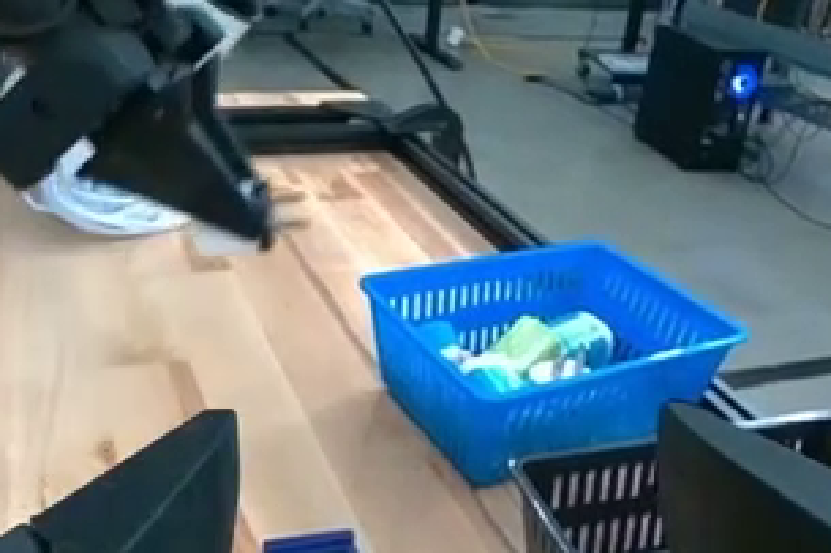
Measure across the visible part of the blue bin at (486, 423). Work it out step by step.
True size ~ 16.4 cm
Edges: (388, 388), (728, 320)
Apparent size = sqrt((728 - 388)**2 + (388 - 320)**2) = 347 px
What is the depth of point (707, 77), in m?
3.35
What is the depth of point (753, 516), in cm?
8.3
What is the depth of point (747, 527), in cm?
8.4
